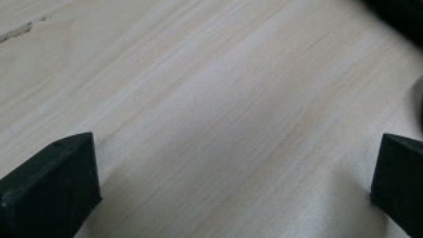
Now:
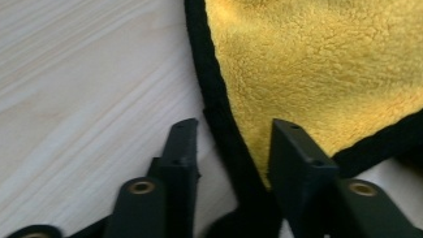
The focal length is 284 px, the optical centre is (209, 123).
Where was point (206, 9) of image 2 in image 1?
out of view
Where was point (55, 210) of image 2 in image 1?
[174, 48]
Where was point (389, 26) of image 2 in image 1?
out of view
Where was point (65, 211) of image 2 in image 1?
[182, 49]
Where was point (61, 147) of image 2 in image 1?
[173, 8]
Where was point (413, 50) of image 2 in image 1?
out of view
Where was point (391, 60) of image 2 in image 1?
out of view
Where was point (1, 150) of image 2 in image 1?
[123, 7]
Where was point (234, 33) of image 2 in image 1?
out of view
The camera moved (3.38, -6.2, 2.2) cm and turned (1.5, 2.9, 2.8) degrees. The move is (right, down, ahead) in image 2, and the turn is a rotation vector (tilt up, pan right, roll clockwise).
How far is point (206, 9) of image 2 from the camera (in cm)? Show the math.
In image 1: out of view, so can't triangulate
Estimated depth ~ 14.5 cm
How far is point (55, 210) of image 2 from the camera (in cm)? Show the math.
In image 1: (174, 48)
Lens distortion: small
Without the rotation = (174, 48) rotated by (-1.5, -2.9, -2.8) degrees = (156, 57)
Parallax in y = 57 - 210 = -153 px
Pixels from centre = 57 - 123 = -66 px
Depth = (focal length * move down - pixels from centre * move ahead) / parallax = (284 * (-6.2) - (-66) * 2.2) / (-153) = (-1760.8 - (-145.2)) / (-153) = -1615.6 / (-153) = 10.6 cm
